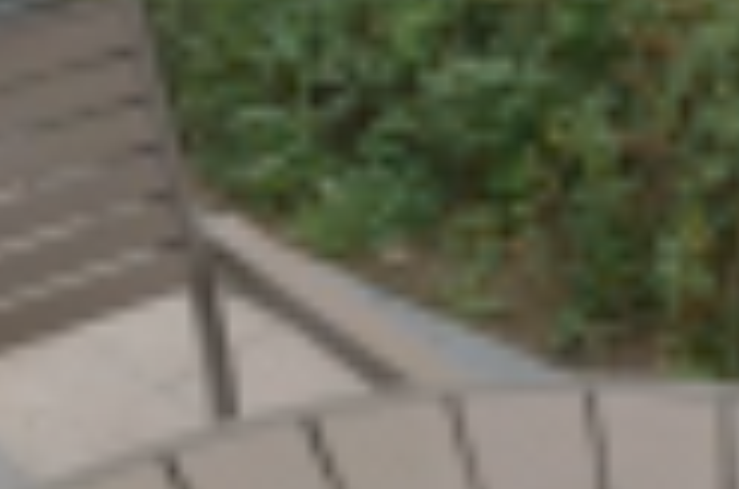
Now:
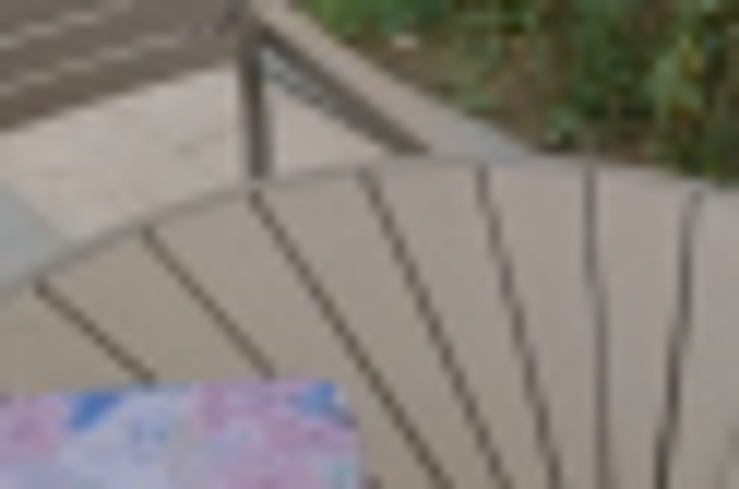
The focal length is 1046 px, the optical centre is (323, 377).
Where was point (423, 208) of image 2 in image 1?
[380, 460]
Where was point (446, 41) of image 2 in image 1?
[438, 249]
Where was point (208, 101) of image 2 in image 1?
[172, 331]
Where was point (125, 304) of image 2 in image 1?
out of view
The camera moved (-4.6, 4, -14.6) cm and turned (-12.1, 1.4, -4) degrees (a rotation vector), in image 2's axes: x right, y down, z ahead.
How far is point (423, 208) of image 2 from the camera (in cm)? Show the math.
In image 1: (380, 460)
Lens distortion: small
With the camera's turn undone = (380, 460) rotated by (12.1, -1.4, 4) degrees = (356, 241)
Shift in x = 356 - 423 = -67 px
Pixels from centre = 356 - 323 = 33 px
Depth = (focal length * move right - pixels from centre * move ahead) / shift = (1046 * (-4.6) - 33 * (-14.6)) / (-67) = (-4811.6 - (-481.8)) / (-67) = -4329.8 / (-67) = 64.6 cm
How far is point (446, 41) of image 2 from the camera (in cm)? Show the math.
In image 1: (438, 249)
Lens distortion: too large to triangulate
Estimated depth ≈ 228.9 cm
